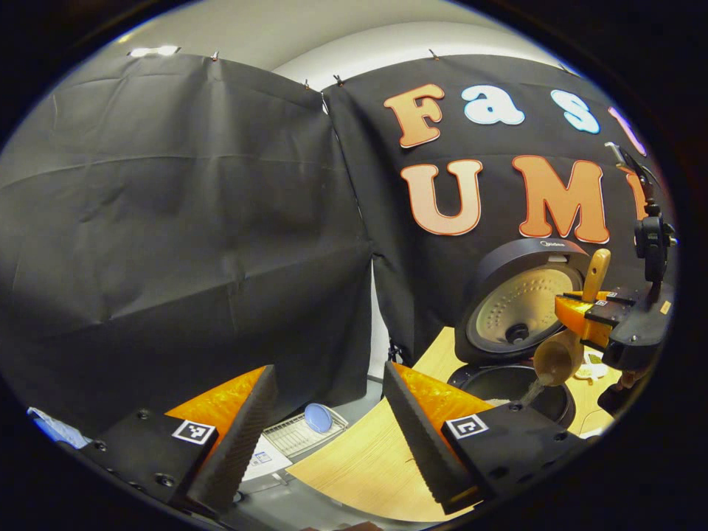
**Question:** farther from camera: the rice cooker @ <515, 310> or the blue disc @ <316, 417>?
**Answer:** the blue disc

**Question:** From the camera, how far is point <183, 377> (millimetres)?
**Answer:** approx. 396 millimetres

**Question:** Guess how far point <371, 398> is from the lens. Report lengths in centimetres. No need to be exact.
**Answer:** approx. 139 centimetres

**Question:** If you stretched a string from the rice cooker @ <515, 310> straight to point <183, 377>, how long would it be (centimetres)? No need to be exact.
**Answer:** approx. 70 centimetres

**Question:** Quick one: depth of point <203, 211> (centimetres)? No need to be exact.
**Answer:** approx. 46 centimetres

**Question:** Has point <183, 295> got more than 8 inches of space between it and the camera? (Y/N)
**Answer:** Y

